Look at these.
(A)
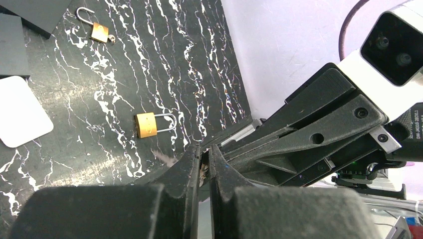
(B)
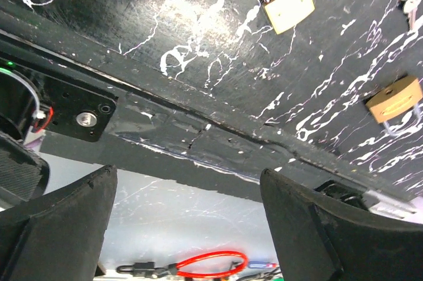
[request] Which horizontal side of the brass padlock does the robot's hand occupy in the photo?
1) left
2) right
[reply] 1
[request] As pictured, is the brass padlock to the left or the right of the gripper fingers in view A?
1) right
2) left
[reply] 2
